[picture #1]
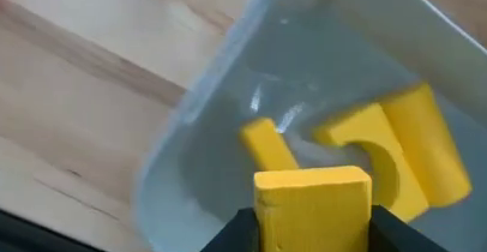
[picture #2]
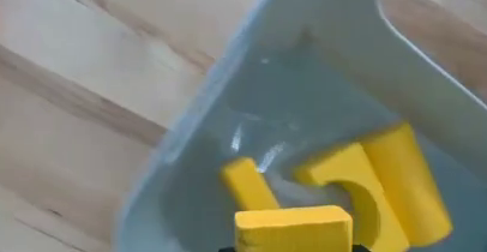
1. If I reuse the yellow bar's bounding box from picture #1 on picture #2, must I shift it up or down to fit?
down
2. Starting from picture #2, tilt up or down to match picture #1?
down
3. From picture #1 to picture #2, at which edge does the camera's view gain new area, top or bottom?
top
